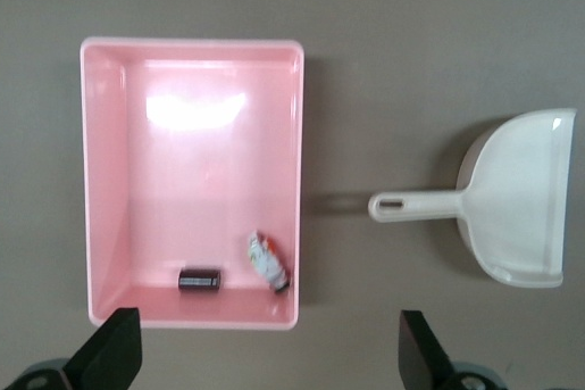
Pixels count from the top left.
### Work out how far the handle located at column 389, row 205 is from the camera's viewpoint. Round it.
23 in from the camera.

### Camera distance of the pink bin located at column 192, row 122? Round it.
Roughly 23 in from the viewpoint.

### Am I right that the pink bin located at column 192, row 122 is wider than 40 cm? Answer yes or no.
No.

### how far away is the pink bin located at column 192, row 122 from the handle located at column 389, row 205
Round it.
I get 11 in.

